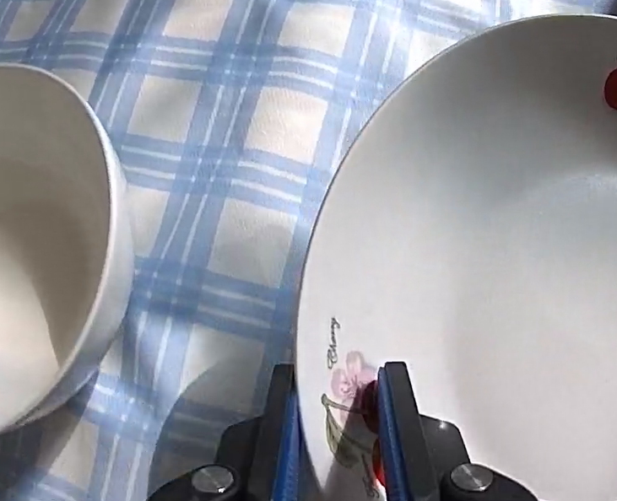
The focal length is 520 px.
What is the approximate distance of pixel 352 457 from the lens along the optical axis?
112 mm

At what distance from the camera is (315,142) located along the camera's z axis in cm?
20.8

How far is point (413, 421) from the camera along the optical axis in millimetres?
95

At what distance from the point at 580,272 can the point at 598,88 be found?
0.059 metres

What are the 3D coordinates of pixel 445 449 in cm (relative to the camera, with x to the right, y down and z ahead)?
(2.5, 3.6, 8.8)

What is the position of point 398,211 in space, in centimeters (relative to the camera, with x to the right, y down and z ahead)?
(2.3, -1.0, 13.5)

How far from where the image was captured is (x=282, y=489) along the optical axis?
0.080 meters

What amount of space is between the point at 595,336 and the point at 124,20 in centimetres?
24.3

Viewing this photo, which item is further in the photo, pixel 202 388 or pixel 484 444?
pixel 202 388

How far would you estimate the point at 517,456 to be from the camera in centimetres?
13.1

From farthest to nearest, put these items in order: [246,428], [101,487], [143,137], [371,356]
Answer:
[143,137], [101,487], [371,356], [246,428]

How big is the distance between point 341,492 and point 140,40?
212mm

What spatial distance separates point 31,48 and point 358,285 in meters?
0.227

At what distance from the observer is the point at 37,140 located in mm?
181

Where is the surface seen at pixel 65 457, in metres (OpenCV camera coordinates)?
(-0.098, 0.082, 0.181)

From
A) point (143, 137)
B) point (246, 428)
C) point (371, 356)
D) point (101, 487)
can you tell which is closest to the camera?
point (246, 428)

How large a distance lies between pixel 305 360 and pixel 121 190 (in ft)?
0.271

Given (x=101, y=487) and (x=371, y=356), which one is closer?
(x=371, y=356)

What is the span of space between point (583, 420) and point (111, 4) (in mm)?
272

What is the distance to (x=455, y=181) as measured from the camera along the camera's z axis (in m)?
0.142

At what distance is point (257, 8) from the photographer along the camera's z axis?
223 mm

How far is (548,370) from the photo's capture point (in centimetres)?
13.7
